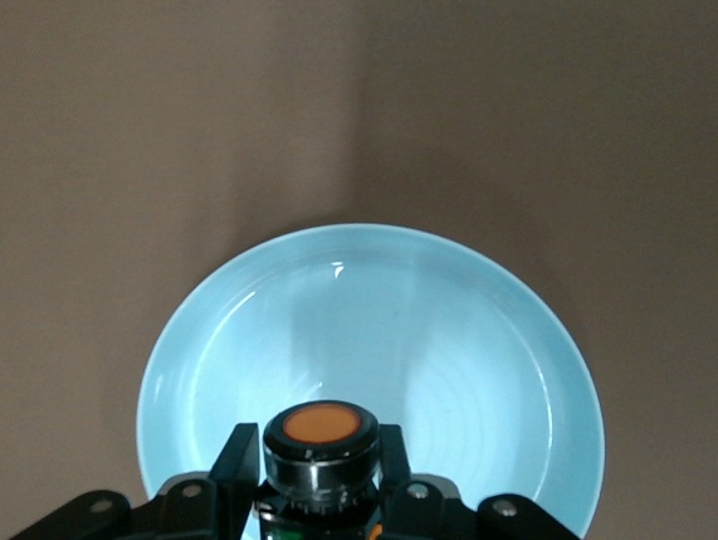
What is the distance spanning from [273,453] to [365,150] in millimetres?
117

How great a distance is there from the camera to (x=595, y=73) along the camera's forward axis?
181 mm

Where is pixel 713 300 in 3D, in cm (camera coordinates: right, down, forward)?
(13.8, 1.2, 19.1)

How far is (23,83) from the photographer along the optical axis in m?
0.198

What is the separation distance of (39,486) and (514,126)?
272 mm

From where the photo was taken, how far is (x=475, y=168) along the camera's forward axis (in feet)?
0.622

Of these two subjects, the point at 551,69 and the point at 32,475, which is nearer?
the point at 551,69

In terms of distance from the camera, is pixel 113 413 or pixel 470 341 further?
pixel 113 413

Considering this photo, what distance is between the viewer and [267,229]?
200mm

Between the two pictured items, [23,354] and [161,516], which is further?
[23,354]

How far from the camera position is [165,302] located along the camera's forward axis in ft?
0.685

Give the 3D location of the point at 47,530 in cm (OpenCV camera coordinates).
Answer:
(-6.4, 5.4, 9.7)

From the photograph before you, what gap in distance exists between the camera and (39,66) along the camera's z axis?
0.196m

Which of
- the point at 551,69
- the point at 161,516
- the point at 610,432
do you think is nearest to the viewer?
the point at 161,516

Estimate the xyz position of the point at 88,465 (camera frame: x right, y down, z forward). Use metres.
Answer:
(-0.129, 0.093, 0.226)

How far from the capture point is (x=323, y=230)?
0.182m

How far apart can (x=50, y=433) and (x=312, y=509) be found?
0.167 meters

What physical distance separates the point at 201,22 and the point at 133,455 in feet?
0.627

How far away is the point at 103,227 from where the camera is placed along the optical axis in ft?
0.674

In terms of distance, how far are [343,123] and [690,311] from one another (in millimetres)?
154

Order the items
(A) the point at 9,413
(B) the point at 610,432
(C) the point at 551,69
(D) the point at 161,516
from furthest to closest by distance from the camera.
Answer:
1. (A) the point at 9,413
2. (B) the point at 610,432
3. (C) the point at 551,69
4. (D) the point at 161,516

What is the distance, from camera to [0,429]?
0.226 metres
